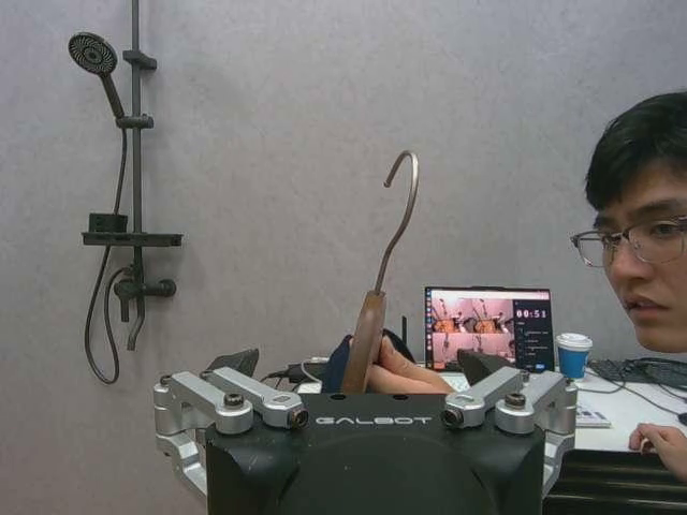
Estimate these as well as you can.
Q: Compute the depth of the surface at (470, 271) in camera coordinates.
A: Somewhere near 1.30 metres.
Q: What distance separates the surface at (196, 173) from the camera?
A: It's 1.34 metres away.
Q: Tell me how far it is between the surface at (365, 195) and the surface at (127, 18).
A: Estimated: 0.94 metres.
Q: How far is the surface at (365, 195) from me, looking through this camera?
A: Its depth is about 1.30 metres.
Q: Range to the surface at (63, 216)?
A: Roughly 1.39 metres.
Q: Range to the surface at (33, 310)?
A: Around 1.42 metres.
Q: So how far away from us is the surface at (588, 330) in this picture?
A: I'd say 1.28 metres.
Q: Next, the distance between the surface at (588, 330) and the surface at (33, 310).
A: Estimated: 1.81 metres.
